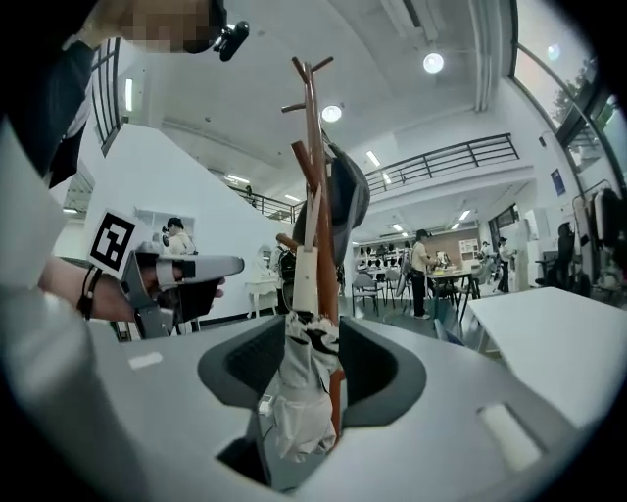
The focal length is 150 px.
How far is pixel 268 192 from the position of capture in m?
6.53

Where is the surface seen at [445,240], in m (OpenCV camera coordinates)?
(4.683, -0.203, 4.298)

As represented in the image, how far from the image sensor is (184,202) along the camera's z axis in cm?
187.4

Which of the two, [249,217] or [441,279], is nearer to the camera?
[441,279]

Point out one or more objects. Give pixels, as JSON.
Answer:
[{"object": "umbrella", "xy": [304, 383]}, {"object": "rack", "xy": [316, 176]}]

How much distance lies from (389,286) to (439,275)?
127.5cm

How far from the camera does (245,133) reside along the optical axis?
153.83 inches

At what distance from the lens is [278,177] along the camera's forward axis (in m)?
5.86

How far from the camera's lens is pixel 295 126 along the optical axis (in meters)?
3.90

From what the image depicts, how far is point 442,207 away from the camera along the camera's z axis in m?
3.06

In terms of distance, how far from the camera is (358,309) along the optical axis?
2851 millimetres

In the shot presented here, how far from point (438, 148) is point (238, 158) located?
20.825ft

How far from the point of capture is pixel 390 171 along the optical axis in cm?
358.8

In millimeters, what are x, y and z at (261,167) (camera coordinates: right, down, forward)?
(-2121, -3146, 5296)

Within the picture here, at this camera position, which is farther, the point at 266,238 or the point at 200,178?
the point at 266,238

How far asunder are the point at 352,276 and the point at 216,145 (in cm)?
630.4

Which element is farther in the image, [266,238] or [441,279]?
[266,238]

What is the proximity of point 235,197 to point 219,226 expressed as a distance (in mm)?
728
